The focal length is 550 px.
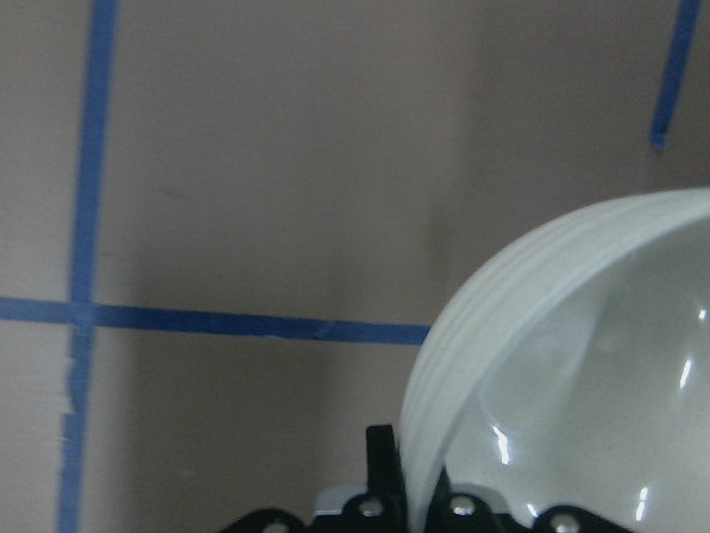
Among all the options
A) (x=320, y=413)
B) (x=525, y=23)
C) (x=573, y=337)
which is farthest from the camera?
(x=320, y=413)

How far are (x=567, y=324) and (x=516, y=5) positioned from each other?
125mm

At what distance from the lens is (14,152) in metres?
0.198

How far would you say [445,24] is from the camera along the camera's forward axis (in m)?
0.211

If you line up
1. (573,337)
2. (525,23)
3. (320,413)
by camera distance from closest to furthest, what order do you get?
(573,337) < (525,23) < (320,413)

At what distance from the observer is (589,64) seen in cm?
22.5

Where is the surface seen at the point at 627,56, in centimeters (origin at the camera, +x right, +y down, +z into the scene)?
(11.4, -8.8, 22.7)

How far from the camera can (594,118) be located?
23.0 centimetres

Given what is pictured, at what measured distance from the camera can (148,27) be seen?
0.195 meters

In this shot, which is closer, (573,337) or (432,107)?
(573,337)

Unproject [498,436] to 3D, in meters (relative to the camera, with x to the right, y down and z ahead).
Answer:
(0.050, 0.059, 0.193)

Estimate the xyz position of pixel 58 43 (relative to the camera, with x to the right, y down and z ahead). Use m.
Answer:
(-0.103, -0.078, 0.191)

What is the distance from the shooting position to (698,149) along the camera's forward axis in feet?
0.796

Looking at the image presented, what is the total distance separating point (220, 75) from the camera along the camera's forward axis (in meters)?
0.203

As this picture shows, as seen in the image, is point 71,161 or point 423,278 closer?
point 71,161

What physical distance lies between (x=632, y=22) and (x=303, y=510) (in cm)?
25.3

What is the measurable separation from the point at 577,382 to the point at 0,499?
0.760ft

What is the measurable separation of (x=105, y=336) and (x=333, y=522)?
0.142 metres

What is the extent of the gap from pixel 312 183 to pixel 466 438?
11.1 centimetres

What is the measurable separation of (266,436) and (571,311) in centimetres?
13.5

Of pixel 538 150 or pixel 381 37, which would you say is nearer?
pixel 381 37

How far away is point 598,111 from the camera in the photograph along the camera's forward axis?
0.755 feet

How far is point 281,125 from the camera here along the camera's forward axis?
211mm
